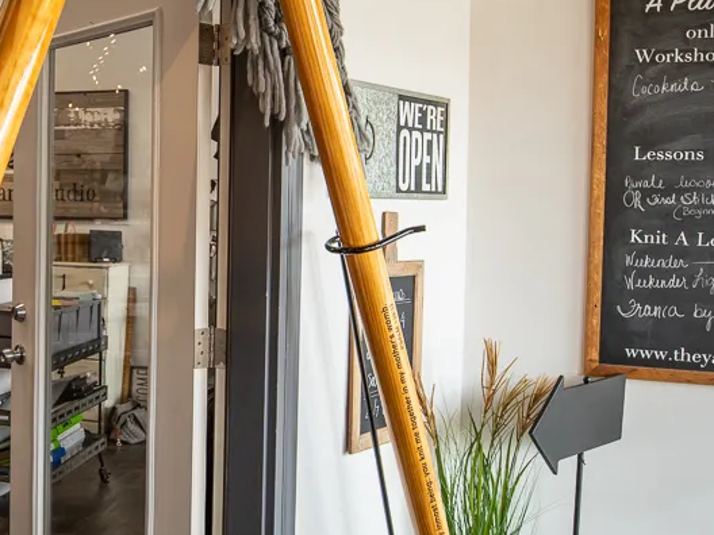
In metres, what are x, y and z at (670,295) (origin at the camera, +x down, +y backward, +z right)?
(0.07, -2.69, 0.83)

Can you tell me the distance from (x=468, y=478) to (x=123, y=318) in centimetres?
104

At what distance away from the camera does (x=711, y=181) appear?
2648mm

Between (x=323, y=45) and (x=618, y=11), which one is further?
(x=618, y=11)

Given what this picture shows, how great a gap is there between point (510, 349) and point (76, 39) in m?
1.58

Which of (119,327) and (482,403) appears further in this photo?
(482,403)

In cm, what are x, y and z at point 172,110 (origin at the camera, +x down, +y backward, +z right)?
(-37, -195, -44)

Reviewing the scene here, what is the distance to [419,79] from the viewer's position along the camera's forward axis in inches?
95.7

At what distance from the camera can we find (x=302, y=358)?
199 cm

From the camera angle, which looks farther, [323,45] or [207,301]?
[207,301]

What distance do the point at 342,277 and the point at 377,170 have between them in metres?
0.29

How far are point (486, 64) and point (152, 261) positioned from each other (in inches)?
49.3

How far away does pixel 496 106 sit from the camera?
2725 mm

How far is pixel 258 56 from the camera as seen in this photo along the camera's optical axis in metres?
1.66

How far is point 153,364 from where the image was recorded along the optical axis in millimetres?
2040

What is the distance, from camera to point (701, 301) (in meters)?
2.68

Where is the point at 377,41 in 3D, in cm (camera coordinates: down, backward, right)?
(-58, -221, 4)

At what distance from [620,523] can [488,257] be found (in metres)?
0.83

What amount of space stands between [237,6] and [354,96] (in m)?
0.40

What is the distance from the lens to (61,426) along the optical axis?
234 cm

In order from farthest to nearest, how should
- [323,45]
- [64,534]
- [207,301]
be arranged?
[64,534] > [207,301] > [323,45]

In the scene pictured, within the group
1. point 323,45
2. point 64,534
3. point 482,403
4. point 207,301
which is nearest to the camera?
point 323,45

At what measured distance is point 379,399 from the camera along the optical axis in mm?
2354
